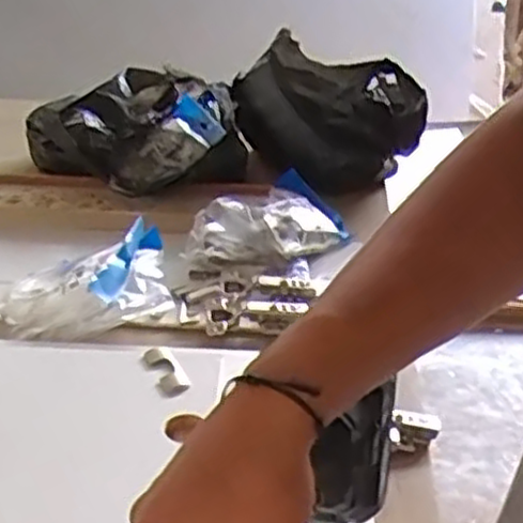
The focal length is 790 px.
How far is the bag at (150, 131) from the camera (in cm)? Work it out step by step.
Edge pixels: (28, 147), (235, 117)
Actual span ≈ 30.3 cm
Apparent span = sqrt((235 - 28)^2 + (147 - 117)^2) = 209 px
Depth = focal length * actual span / apparent span = 790 * 30.3 / 209 = 114.5 cm
